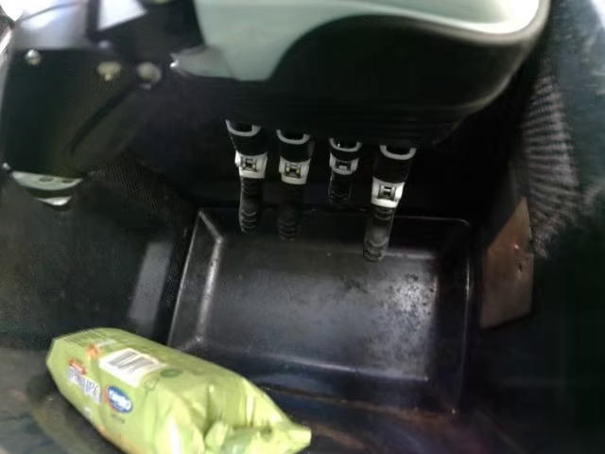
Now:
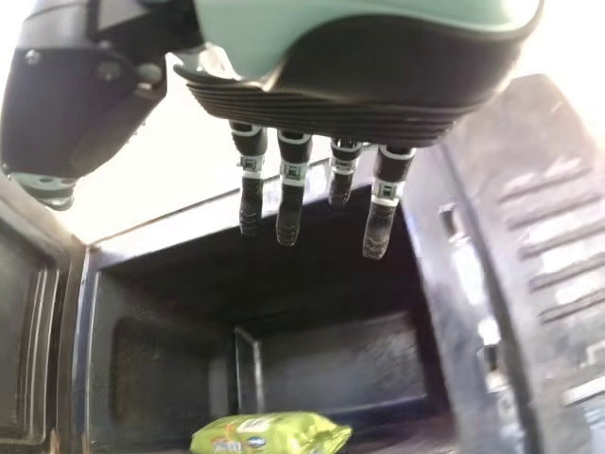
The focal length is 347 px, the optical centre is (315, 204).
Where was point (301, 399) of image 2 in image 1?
[257, 329]
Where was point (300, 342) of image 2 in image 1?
[278, 254]
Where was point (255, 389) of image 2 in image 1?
[202, 298]
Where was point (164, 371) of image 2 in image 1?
[72, 235]
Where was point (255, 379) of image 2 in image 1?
[205, 285]
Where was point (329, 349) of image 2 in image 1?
[313, 274]
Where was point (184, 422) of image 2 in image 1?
[77, 317]
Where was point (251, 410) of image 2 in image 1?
[188, 325]
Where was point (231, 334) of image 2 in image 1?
[191, 217]
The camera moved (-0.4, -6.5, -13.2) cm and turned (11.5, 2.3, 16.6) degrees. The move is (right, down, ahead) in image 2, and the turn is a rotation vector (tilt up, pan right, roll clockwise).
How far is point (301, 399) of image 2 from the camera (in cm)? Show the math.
Match in image 1: (257, 329)
Lens distortion: too large to triangulate
Estimated depth ≈ 44.8 cm
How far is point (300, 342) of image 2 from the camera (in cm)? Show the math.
Match in image 1: (278, 254)
Lens distortion: too large to triangulate
Estimated depth ≈ 48.5 cm
